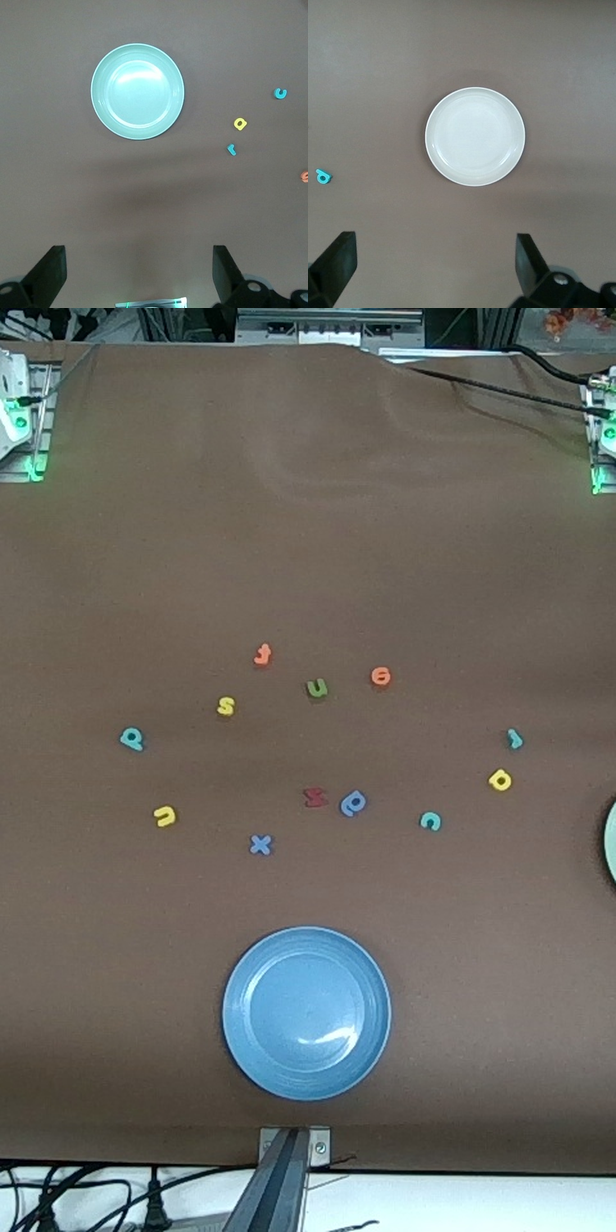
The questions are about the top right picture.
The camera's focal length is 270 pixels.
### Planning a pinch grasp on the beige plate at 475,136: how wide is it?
roughly 199 mm

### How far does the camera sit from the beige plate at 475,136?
roughly 556 mm

